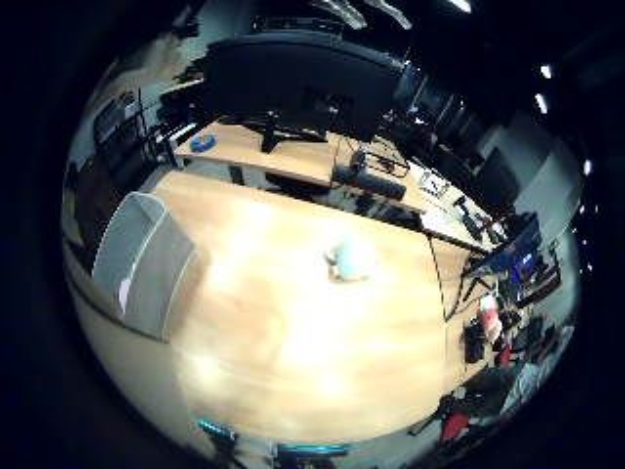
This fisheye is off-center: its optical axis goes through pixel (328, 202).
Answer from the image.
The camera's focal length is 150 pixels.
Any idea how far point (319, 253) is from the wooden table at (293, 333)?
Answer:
Straight-line distance, point (319, 253) to the wooden table at (293, 333): 222 mm.
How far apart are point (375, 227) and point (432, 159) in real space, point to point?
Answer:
Measured point to point, point (375, 227) and point (432, 159) are 2712 mm apart.
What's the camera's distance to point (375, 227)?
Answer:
The camera is separated from point (375, 227) by 535 mm.
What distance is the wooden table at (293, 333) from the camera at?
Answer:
Relative to the camera, the wooden table at (293, 333) sits at a depth of 276 mm.
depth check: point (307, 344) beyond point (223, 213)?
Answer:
no
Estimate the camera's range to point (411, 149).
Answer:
From the lens, point (411, 149) is about 2308 mm away.
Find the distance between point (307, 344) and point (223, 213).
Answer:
The segment joining point (307, 344) and point (223, 213) has a length of 439 mm.
